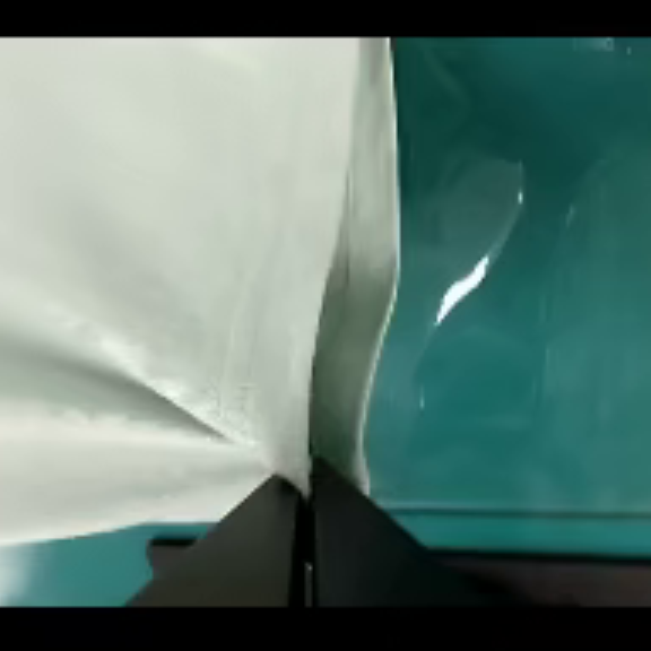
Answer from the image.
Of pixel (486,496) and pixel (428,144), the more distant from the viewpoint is pixel (486,496).
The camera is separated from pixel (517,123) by 0.231m.
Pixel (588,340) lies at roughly 0.259m from the camera.
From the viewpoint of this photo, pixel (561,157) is 0.234m away.
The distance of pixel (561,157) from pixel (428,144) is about 0.038m.
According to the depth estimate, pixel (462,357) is 0.269m from the camera.
